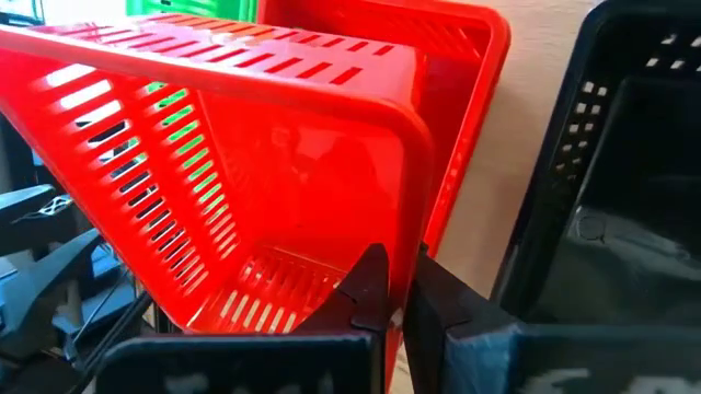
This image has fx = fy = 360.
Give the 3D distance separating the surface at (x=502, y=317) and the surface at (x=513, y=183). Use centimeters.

13.5

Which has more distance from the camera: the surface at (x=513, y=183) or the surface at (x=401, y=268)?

surface at (x=513, y=183)

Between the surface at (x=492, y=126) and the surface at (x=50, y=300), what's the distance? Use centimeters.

30.7

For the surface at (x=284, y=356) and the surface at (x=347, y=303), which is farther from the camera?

surface at (x=347, y=303)

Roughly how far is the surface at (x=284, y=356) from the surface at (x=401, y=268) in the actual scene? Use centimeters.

4.6

